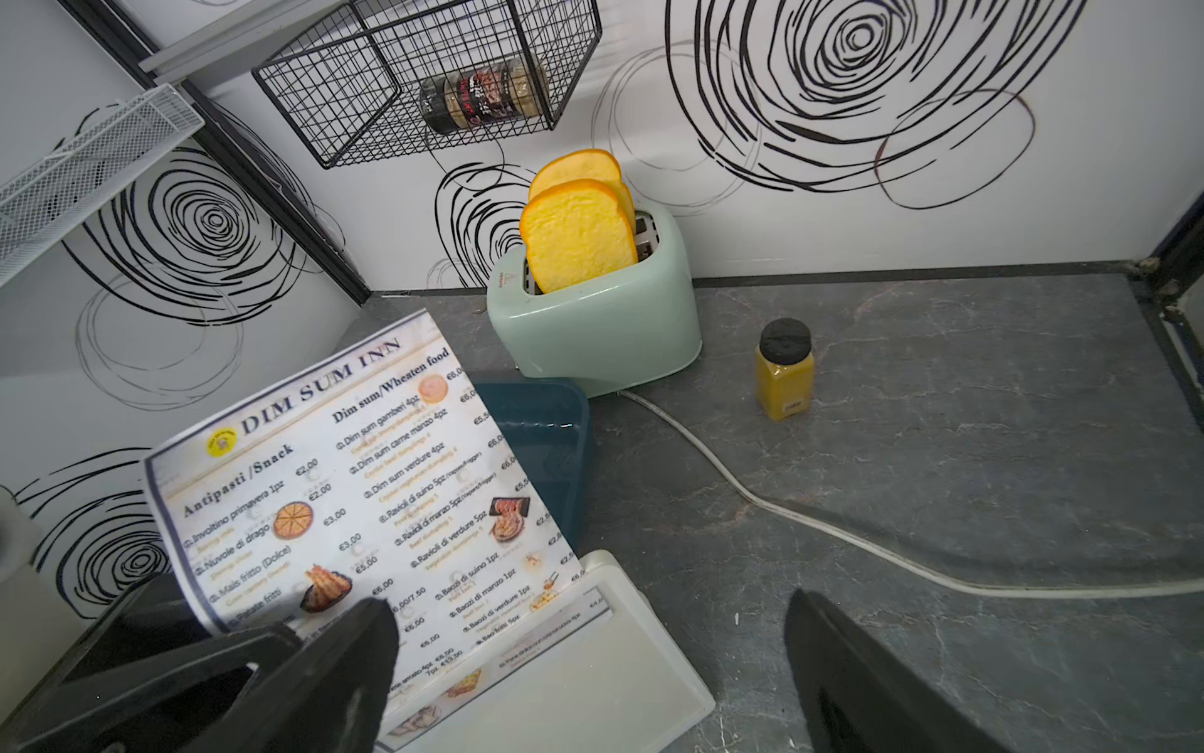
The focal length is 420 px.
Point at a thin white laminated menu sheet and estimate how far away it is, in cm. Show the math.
Pixel: (348, 490)
Endpoints: (268, 388), (447, 689)
Span in the image = sqrt((447 - 268)^2 + (689 - 388)^2) = 350 px
Actual span ≈ 16.5 cm
Depth = focal length * actual span / span in the image = 420 * 16.5 / 350 = 19.8 cm
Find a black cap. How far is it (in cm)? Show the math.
Pixel: (784, 336)
Endpoints: (785, 318), (785, 365)
Span in the image = 365 - 318 = 47 px
Actual span ≈ 4.2 cm
Depth = focal length * actual span / span in the image = 420 * 4.2 / 47 = 37.5 cm
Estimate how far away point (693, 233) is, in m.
0.582
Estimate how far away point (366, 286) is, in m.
0.924
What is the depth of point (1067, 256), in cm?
45.7
